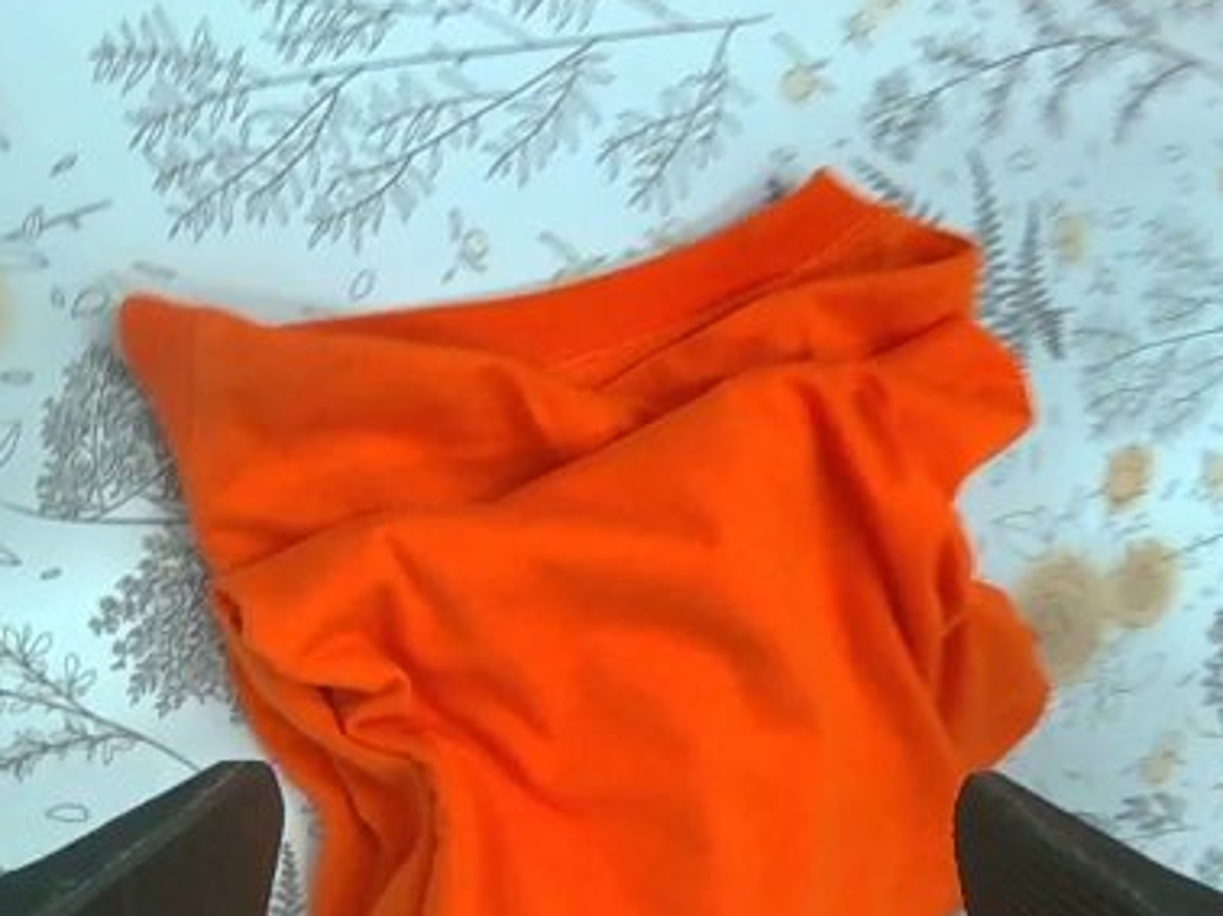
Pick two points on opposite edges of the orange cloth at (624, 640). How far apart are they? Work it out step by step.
Physical size ≈ 18.0 cm
Opposite edges: (260, 735), (968, 551)
Size in the image = sqrt((968 - 260)^2 + (735 - 551)^2) = 732 px
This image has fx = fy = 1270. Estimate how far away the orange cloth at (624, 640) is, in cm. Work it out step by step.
Distance = focal length * physical size / size in the image = 1270 * 18.0 / 732 = 31.2 cm
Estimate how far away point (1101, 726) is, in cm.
43.3
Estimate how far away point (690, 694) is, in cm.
29.6
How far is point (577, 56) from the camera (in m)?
0.311
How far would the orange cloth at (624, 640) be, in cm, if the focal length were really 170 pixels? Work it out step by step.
Distance = focal length * physical size / size in the image = 170 * 18.0 / 732 = 4.2 cm
